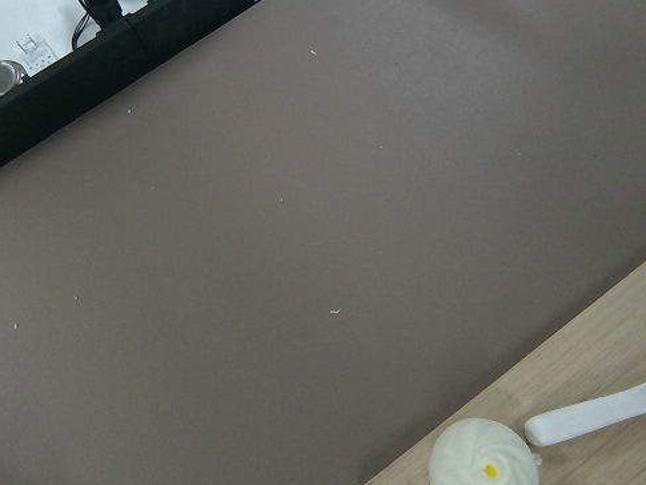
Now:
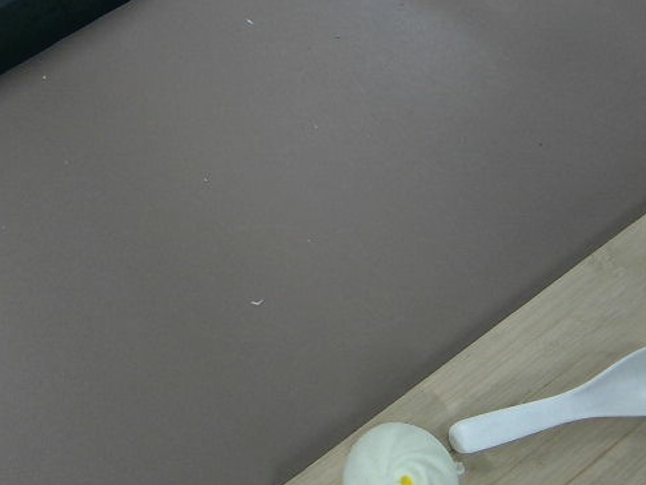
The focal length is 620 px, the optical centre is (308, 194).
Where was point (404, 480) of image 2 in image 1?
[488, 469]
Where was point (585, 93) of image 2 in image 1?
[635, 106]
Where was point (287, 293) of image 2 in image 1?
[363, 302]
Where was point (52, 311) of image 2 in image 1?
[149, 323]
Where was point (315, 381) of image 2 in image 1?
[394, 383]
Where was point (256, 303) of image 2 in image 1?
[335, 311]
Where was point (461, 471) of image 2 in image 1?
[539, 462]
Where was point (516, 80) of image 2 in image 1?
[568, 96]
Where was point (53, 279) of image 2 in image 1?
[148, 294]
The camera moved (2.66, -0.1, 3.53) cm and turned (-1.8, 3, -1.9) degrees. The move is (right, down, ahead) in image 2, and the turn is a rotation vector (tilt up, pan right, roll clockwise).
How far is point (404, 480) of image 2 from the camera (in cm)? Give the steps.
In image 1: (488, 469)
Lens distortion: small
Corrected for the turn = (488, 469) rotated by (1.8, -3, 1.9) degrees = (443, 448)
Disparity in x = 443 − 404 = 39 px
Pixels from centre = 443 − 308 = 135 px
Depth = (focal length × move right − pixels from centre × move ahead) / disparity = (620 × 2.66 − 135 × 3.53) / 39 = (1649.2 − 476.55) / 39 = 1172.65 / 39 = 30.1 cm
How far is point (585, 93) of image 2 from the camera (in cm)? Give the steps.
In image 1: (635, 106)
Lens distortion: small
Corrected for the turn = (635, 106) rotated by (1.8, -3, 1.9) degrees = (599, 99)
Disparity in x = 599 − 585 = 14 px
Pixels from centre = 599 − 308 = 291 px
Depth = (focal length × move right − pixels from centre × move ahead) / disparity = (620 × 2.66 − 291 × 3.53) / 14 = (1649.2 − 1027.23) / 14 = 621.97 / 14 = 44.4 cm
